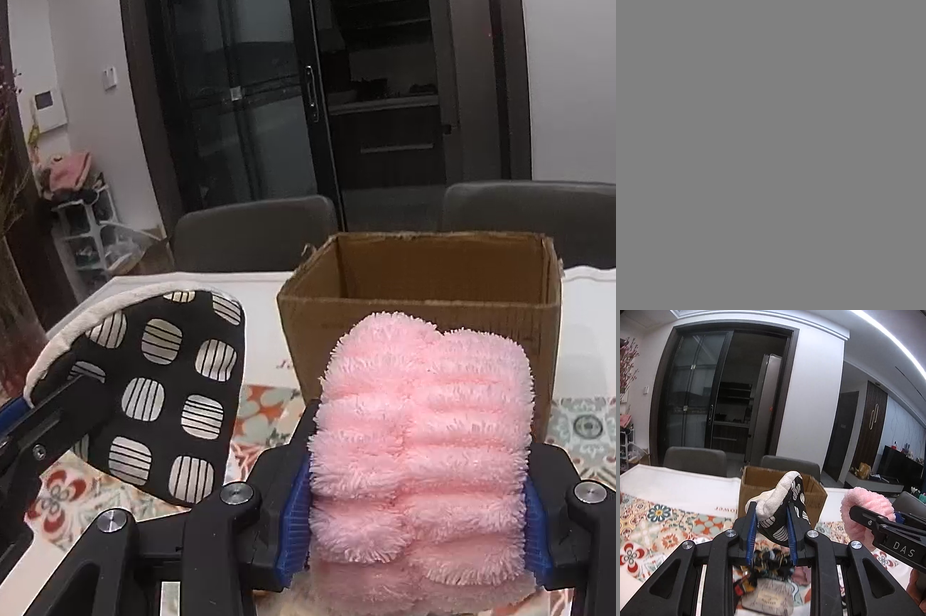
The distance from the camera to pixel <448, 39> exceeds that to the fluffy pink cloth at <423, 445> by 1240 mm.
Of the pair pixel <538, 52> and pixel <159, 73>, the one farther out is pixel <159, 73>.
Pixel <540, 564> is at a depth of 59 mm.
